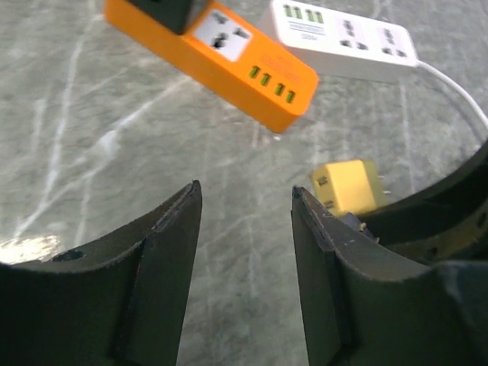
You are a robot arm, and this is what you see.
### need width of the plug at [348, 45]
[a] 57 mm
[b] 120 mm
[a] 57 mm

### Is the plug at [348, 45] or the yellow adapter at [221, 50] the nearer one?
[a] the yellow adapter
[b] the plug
[a] the yellow adapter

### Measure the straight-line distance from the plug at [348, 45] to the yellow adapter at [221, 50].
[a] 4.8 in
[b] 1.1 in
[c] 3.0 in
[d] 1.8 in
[a] 4.8 in

